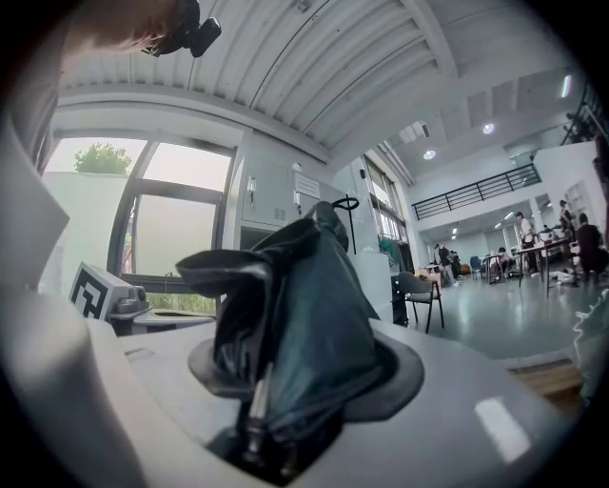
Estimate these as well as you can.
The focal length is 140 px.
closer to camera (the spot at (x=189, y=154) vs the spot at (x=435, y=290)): The spot at (x=189, y=154)
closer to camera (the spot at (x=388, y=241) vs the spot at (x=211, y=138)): The spot at (x=211, y=138)
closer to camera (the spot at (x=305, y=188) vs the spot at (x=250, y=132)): The spot at (x=305, y=188)
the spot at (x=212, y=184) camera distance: 1.25 m
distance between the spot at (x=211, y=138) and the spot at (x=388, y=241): 2.92 m
